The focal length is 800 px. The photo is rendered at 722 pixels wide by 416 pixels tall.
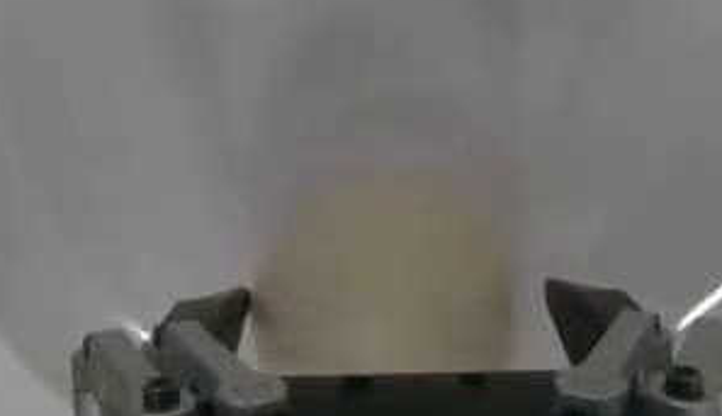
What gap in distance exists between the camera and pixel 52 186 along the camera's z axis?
0.249 meters

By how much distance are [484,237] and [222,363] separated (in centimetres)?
11.6

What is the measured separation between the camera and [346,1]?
9.89 inches

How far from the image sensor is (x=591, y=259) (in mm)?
260

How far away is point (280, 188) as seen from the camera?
255 mm

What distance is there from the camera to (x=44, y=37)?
0.803 ft

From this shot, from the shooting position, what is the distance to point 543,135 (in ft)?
0.841

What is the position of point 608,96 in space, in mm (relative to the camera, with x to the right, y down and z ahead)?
(80, -36, 255)

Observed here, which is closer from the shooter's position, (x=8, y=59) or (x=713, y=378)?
(x=713, y=378)

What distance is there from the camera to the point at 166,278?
25.5 centimetres

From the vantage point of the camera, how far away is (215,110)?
0.829ft

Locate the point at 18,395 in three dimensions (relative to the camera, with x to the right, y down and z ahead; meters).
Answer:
(-0.109, 0.059, 0.264)

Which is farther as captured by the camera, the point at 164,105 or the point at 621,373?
the point at 164,105

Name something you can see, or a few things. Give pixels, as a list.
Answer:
- baozi (387,254)

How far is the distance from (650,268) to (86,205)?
180 mm

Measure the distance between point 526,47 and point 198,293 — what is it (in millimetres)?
130
